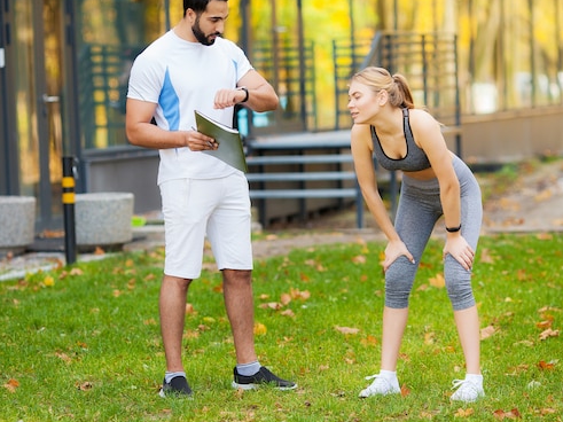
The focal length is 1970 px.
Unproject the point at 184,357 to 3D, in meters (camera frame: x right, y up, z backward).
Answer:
(-0.53, -0.79, -10.70)

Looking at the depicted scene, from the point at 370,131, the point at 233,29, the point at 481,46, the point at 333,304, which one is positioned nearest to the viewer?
the point at 370,131

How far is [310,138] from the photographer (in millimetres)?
25086

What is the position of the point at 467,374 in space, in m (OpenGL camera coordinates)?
(0.83, -0.73, -8.80)

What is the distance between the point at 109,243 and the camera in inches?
698

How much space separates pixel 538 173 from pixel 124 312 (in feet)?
79.0

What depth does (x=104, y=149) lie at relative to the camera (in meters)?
22.7

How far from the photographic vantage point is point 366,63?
24041mm

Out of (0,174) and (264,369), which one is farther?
(0,174)

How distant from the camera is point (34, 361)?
10539 millimetres

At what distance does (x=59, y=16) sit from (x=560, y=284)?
9.32 meters

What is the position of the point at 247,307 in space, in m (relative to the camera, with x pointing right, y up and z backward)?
(-0.17, -0.47, -9.48)

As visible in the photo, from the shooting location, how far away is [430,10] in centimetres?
3637

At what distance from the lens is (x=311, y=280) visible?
14.5 meters

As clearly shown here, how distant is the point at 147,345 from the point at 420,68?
852 inches

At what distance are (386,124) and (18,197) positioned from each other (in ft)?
31.3

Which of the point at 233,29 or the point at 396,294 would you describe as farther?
the point at 233,29

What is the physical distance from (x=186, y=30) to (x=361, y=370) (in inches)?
81.2

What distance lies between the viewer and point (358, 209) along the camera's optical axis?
21944 mm

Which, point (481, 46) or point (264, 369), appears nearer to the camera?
point (264, 369)

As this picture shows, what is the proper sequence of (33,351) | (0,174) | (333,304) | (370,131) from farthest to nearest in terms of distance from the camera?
(0,174) > (333,304) > (33,351) > (370,131)

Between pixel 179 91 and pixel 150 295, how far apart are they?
16.0ft

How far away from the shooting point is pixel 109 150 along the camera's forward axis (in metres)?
22.7
